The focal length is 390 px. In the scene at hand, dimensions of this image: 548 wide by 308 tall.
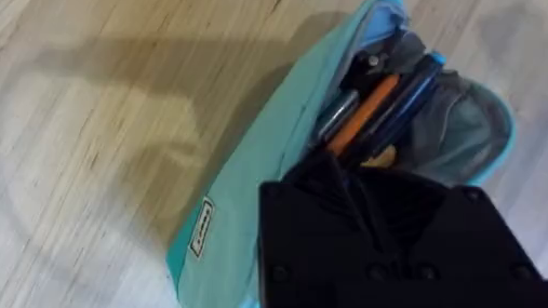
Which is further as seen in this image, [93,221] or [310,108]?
[93,221]

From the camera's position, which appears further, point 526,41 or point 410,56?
point 526,41

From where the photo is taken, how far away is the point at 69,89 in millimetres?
255

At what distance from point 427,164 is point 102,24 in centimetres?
23.4

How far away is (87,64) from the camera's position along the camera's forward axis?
0.26 m

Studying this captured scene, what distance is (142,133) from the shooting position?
0.27m

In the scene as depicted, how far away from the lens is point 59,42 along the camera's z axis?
0.829 ft

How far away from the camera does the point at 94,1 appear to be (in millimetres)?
256

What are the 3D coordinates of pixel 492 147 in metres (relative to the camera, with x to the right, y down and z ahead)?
(0.122, -0.004, 0.228)

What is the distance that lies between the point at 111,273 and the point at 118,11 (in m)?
0.18

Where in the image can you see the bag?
(246, 204)

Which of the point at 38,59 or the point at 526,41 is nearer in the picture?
the point at 38,59

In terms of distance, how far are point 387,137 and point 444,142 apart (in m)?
0.04

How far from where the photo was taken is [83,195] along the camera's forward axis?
0.855 ft

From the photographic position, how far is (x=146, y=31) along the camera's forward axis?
26.5 cm

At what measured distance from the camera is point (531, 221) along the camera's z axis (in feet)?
1.13

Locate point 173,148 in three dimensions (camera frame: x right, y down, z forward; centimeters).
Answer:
(-7.1, -0.4, 27.3)

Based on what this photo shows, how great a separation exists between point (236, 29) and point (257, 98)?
0.05 m
